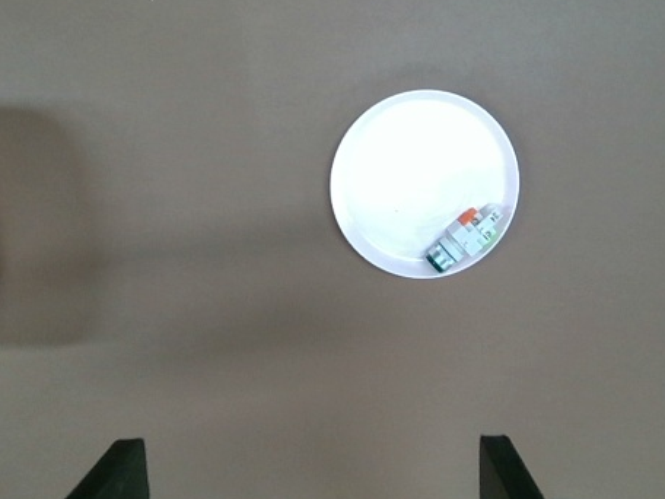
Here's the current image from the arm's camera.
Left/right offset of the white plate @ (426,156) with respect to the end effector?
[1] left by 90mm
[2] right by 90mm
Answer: 2
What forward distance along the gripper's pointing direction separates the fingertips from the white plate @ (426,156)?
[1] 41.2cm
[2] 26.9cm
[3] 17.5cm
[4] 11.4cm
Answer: 1
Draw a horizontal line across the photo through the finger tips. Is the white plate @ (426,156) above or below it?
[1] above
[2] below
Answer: 1
